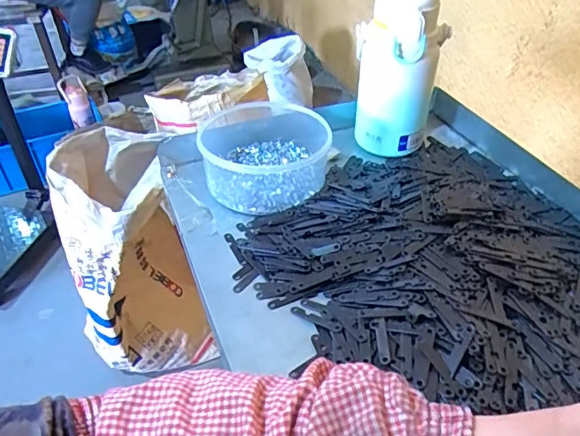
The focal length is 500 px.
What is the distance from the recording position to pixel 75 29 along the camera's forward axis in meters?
2.392

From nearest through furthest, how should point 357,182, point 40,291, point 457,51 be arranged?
point 357,182 → point 40,291 → point 457,51

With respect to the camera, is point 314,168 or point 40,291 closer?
point 314,168

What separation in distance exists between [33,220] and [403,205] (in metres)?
1.572

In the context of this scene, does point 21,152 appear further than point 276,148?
Yes

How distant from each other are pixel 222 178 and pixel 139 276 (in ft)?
2.577

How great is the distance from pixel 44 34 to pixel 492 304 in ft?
8.494

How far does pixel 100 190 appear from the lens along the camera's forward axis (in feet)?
4.102

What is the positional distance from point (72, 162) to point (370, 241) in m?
0.900

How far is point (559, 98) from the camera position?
140.2 centimetres

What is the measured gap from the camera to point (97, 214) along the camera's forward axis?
102.3 cm

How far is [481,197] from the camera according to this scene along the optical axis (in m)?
0.534

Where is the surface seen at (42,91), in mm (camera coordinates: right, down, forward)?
(-1134, -580, 2277)

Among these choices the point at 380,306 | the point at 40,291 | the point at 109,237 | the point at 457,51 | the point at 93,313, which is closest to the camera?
the point at 380,306

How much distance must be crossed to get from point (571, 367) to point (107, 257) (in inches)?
35.26

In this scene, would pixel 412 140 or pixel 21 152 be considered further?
pixel 21 152

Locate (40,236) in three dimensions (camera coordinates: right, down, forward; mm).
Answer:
(-841, 62, 1675)

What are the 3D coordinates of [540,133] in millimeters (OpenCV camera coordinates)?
(745, -250, 1480)

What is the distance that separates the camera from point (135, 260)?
1260mm

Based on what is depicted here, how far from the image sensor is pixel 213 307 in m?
0.457

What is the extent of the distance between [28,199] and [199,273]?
1.604 meters

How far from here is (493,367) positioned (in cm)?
37.7

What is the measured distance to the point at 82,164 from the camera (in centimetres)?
121.1
